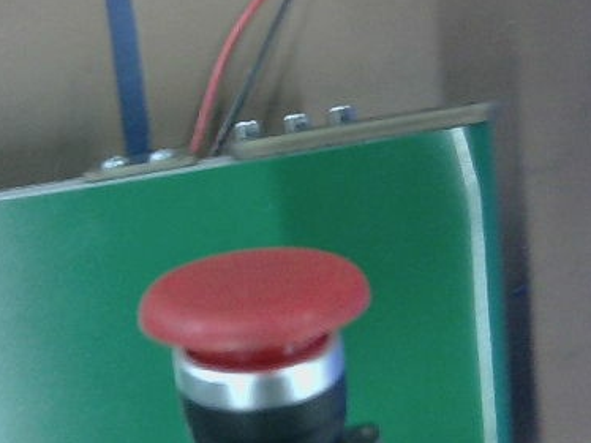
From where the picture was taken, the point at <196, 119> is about 0.283 meters away.
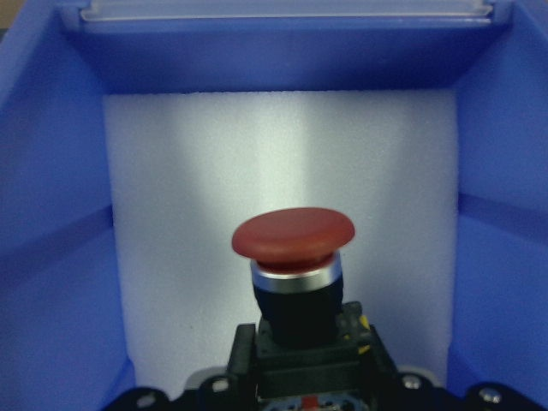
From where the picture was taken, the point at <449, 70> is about 0.184 meters away.
